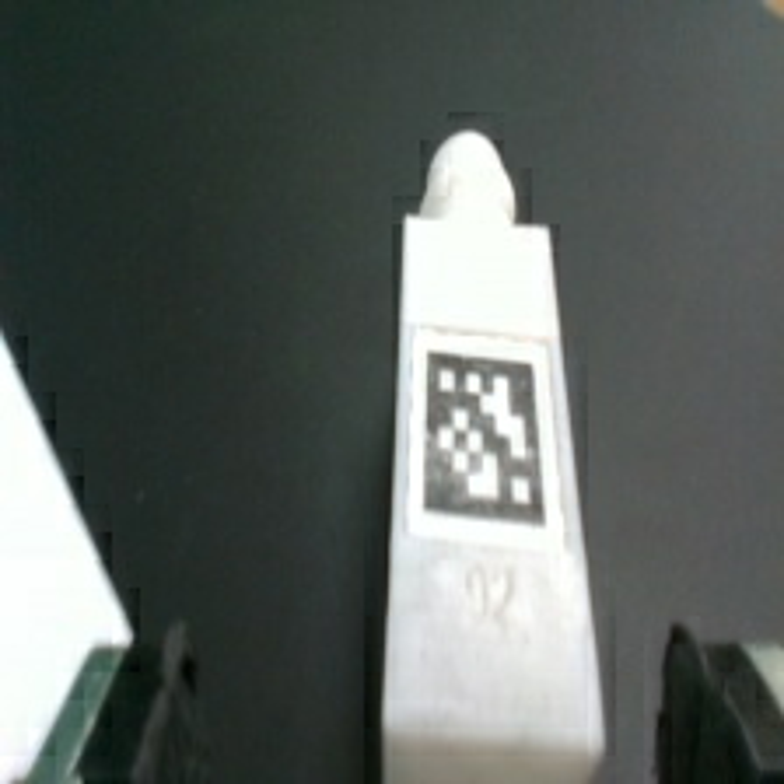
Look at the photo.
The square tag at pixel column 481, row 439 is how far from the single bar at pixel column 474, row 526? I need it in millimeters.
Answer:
~10 mm
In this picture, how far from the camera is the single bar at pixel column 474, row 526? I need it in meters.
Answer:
~0.089 m
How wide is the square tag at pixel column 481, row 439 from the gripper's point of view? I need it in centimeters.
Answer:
~2.5 cm
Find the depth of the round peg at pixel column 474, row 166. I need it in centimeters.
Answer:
~12.9 cm
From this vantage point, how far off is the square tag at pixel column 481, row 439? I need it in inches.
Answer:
~3.8 in
